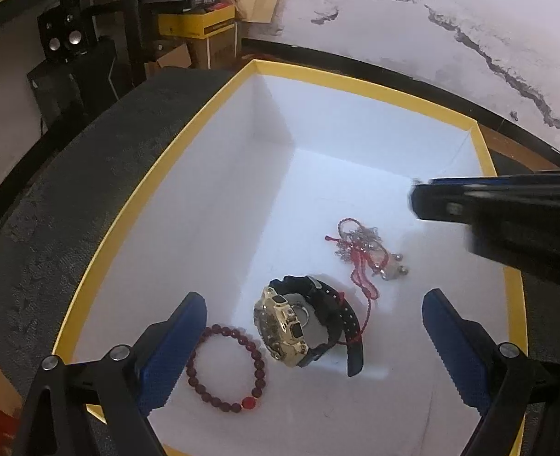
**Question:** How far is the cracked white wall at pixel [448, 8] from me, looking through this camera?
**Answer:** ~87.5 cm

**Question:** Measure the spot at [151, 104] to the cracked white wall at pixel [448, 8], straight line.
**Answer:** ~142.4 cm

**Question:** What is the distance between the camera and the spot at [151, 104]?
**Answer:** ~37.9 cm

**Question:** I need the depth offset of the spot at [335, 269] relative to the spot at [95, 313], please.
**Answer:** ~11.8 cm

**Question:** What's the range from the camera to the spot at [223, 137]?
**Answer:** ~24.2 cm

